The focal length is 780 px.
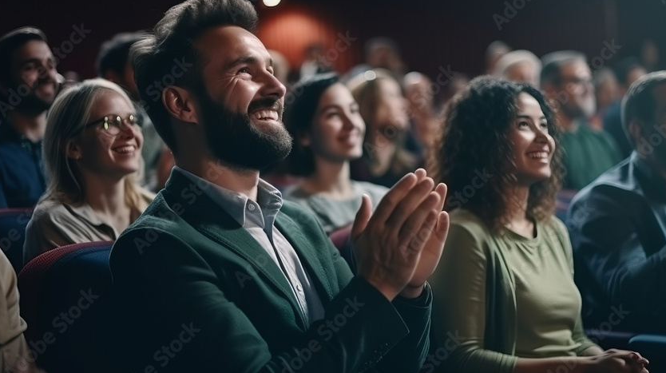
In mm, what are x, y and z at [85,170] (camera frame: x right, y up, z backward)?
(-635, 41, -2024)

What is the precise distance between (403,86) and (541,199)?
3410 mm

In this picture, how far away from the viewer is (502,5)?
8.37 meters

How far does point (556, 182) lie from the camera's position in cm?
206

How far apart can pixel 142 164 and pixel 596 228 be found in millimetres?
1399

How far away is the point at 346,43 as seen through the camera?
29.4 feet

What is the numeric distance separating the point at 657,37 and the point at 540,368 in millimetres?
6893

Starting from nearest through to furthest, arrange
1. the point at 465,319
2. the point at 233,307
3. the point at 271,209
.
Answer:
the point at 233,307 → the point at 271,209 → the point at 465,319

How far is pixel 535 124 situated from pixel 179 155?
941 mm

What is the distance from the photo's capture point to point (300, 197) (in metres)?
2.94

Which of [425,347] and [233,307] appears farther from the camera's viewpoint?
[425,347]

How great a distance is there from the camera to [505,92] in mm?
1939

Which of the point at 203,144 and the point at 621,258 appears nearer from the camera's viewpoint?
the point at 203,144

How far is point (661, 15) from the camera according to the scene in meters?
7.61

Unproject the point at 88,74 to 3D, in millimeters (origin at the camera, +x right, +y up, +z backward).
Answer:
(-1981, 905, -6387)

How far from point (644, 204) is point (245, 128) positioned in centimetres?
126

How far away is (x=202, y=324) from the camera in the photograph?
1178 millimetres

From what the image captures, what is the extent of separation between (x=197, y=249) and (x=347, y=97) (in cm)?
172

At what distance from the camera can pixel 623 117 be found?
2287 millimetres

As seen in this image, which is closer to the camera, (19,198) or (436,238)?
(436,238)

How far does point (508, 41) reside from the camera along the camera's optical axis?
8.52 metres

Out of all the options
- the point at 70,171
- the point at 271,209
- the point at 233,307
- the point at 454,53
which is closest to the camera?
the point at 233,307

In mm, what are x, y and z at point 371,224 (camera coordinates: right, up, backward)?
(61, -60, -1219)
